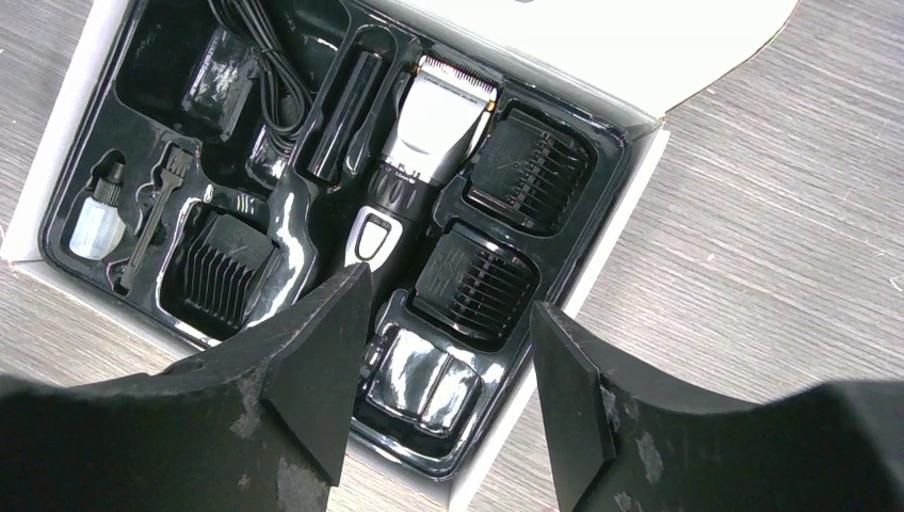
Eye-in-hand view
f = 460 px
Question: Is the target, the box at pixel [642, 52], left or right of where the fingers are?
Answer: Right.

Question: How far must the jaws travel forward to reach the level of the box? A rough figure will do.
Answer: 108 millimetres.

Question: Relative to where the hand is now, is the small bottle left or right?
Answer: Left.

